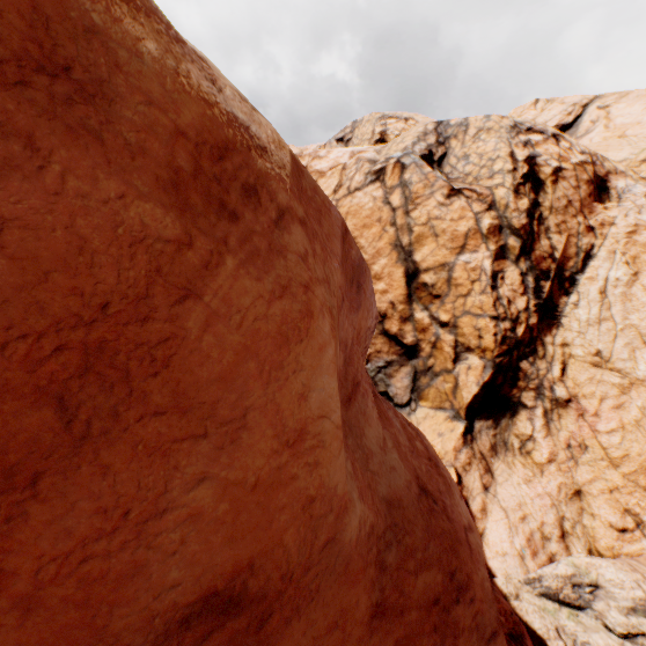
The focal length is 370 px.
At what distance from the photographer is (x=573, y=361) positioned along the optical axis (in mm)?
20001

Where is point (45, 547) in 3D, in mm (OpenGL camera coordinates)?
(-1094, -882, -1478)

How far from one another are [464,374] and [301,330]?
19292 millimetres

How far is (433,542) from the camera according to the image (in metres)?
3.92

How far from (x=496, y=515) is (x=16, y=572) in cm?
1953

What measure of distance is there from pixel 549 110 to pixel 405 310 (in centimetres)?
5460

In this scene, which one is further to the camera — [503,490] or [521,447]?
[521,447]

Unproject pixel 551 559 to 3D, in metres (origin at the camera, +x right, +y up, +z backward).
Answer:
(9.97, -10.31, -16.27)

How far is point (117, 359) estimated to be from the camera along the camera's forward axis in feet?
4.96

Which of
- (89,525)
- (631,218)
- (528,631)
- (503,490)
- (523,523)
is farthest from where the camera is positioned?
(631,218)

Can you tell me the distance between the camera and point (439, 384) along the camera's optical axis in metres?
20.7

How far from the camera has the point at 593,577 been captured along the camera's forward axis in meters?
14.0

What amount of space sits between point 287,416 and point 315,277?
94cm

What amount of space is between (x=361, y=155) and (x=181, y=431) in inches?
972

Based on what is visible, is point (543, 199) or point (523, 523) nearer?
point (523, 523)

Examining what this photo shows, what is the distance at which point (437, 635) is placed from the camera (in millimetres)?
3602

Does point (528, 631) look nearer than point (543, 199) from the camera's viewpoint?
Yes

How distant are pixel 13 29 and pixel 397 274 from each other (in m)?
20.9

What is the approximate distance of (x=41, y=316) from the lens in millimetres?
1313

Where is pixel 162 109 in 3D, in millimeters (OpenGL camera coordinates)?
(-728, 972, -1672)

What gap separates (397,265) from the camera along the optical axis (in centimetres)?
2130

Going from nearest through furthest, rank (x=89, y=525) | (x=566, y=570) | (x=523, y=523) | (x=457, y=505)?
(x=89, y=525) < (x=457, y=505) < (x=566, y=570) < (x=523, y=523)

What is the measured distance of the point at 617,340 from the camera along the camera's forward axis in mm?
19993
